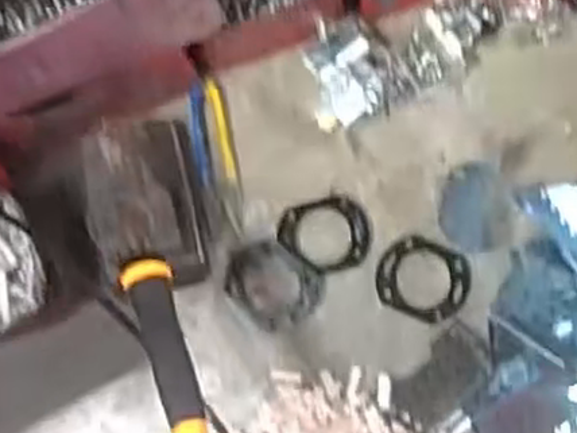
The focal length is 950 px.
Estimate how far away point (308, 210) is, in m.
0.60
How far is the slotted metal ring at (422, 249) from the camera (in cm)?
60.2
